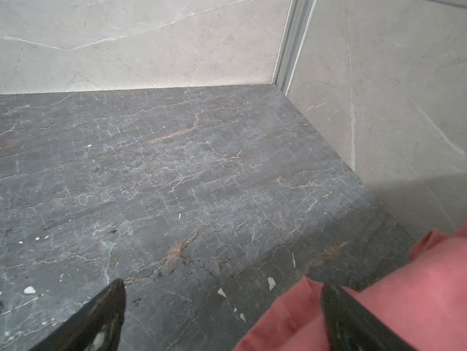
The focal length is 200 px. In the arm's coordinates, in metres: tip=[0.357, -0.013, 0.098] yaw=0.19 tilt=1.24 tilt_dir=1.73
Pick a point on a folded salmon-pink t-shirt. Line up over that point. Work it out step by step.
Folded salmon-pink t-shirt: at (441, 288)
Going straight down, the gripper lands at: (213, 325)
Error right in the image ~ 0.108 m
Error up in the image ~ 0.000 m
Image right, in the arm's axes = (cos(yaw), sin(yaw)) = (cos(0.19), sin(0.19)) = (0.982, 0.189)
Image up, in the arm's axes = (-sin(yaw), cos(yaw)) = (-0.189, 0.982)
Move = error right * image right + error up * image up = 0.108 * (0.982, 0.189) + 0.000 * (-0.189, 0.982) = (0.106, 0.020) m
Target = tip + move = (0.357, -0.013) + (0.106, 0.020) = (0.463, 0.007) m
Length of the move = sqrt(0.106**2 + 0.020**2) = 0.108 m
Lined up to begin with (within 0.02 m)? 0.108 >= 0.02, so no
